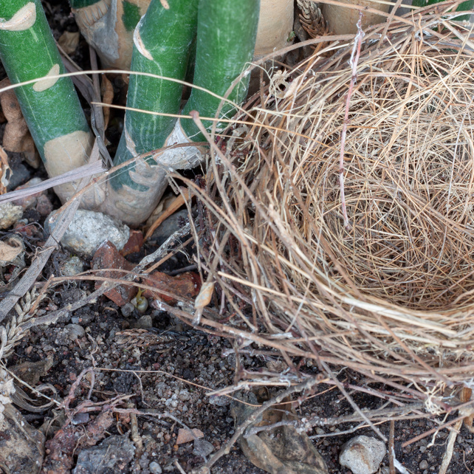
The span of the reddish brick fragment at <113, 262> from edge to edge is 1.1 centimeters.
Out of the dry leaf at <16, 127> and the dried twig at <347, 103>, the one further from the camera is the dry leaf.
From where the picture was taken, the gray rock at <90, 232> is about 18.5 centimeters away.
